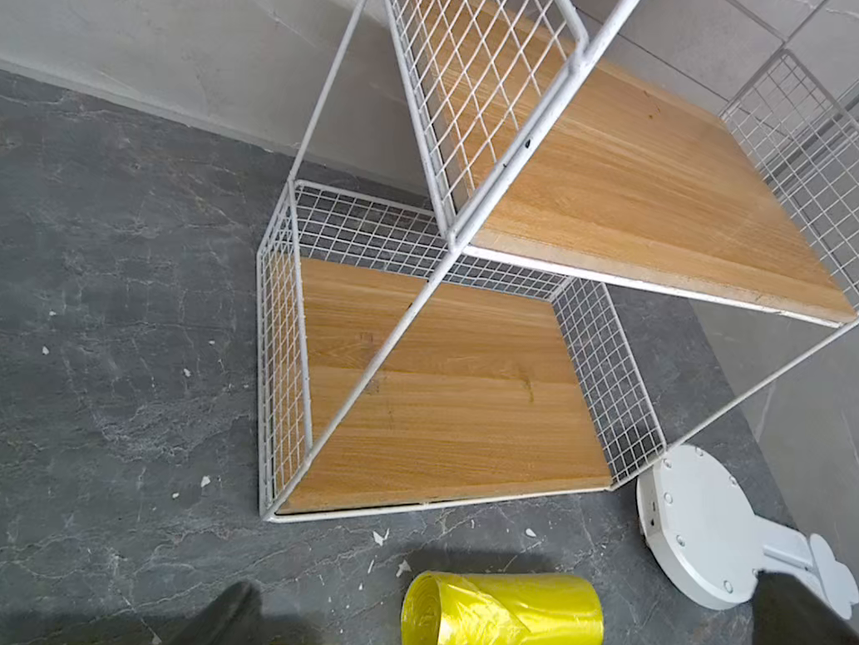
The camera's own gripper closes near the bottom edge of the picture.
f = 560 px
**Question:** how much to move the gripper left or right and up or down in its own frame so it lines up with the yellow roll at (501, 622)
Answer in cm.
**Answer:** left 0.6, down 21.9

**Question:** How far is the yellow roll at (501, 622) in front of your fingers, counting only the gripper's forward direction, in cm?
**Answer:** 15.2

